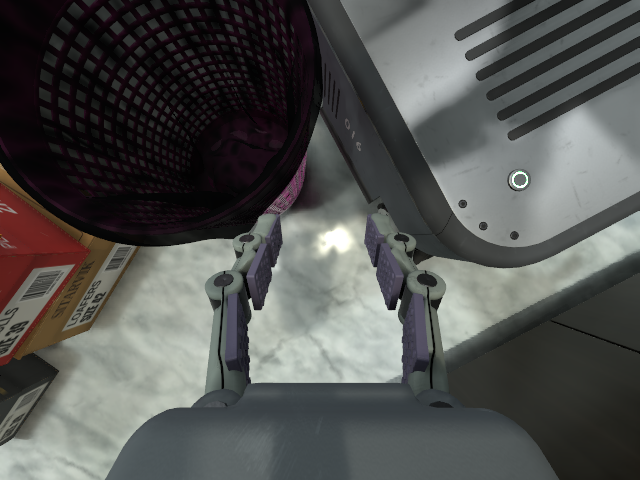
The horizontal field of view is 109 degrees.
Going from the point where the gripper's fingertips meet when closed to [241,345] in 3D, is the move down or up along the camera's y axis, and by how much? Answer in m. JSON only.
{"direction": "down", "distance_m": 0.033}

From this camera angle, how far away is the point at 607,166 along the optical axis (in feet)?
0.735

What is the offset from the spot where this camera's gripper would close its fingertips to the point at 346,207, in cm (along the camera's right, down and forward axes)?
(5.2, -6.8, 33.4)

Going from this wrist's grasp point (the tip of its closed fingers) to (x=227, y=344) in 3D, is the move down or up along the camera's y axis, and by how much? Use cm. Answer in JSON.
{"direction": "down", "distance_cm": 3.1}

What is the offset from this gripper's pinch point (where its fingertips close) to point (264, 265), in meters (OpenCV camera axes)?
(-0.030, 0.011, -0.027)

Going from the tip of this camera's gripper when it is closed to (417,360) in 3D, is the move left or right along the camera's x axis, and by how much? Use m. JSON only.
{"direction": "right", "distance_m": 0.026}

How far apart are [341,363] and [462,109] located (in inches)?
18.39

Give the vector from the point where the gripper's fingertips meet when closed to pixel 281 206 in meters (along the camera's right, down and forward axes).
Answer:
(-0.064, -0.055, 0.232)

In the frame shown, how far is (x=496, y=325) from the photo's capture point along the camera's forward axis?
47.3 cm

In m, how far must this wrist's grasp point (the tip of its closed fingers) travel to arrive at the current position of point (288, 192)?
0.203

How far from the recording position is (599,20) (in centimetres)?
22.3

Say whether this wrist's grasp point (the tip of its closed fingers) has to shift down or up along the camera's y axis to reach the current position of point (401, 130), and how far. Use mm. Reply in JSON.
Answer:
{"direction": "up", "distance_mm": 109}

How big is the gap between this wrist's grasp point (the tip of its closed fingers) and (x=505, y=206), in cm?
20.1

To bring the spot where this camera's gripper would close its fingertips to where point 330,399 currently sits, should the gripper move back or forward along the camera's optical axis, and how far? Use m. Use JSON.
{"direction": "back", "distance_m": 0.091}

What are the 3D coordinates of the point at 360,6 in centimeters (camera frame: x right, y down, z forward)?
(4.0, -22.8, 22.5)

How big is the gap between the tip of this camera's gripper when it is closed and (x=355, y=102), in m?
0.199

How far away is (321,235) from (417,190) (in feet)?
0.870

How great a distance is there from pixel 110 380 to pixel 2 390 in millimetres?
144

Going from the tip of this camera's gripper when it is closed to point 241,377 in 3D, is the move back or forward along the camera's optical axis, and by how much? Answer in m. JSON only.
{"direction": "back", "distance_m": 0.070}

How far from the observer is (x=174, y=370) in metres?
0.478
